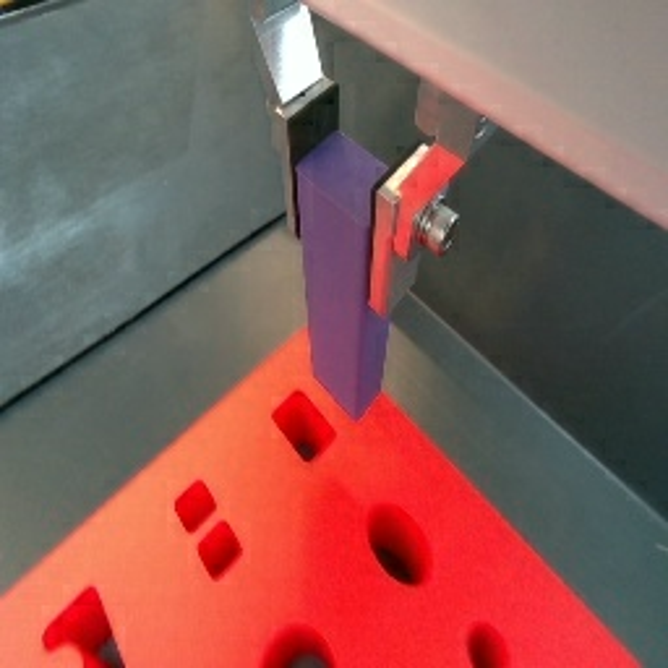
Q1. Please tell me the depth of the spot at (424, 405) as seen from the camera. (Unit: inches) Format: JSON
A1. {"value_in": 12.2}

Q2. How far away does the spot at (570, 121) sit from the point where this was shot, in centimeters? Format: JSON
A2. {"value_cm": 6.3}

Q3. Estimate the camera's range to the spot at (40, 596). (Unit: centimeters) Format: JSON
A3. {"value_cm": 20.0}

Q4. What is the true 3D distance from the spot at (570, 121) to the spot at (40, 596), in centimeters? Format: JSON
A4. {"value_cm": 25.8}

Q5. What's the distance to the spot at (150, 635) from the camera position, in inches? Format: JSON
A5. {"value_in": 7.5}

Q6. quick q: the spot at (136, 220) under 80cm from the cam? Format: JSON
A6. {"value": true}

